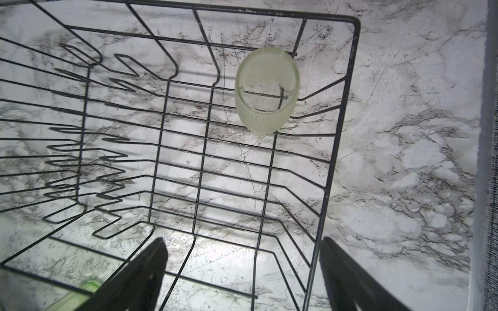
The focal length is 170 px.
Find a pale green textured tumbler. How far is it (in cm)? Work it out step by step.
Pixel: (267, 79)
Edge pixels: (235, 91), (298, 91)
Apparent size = 298 − 235 = 63 px
Actual size ≈ 5.5 cm
Distance = focal length × actual size ÷ apparent size = 170 × 5.5 ÷ 63 = 14.8 cm
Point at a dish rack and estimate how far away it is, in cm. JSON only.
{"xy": [133, 160], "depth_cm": 32.2}
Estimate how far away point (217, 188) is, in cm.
30.5
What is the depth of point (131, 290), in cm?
6.6
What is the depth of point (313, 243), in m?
0.290
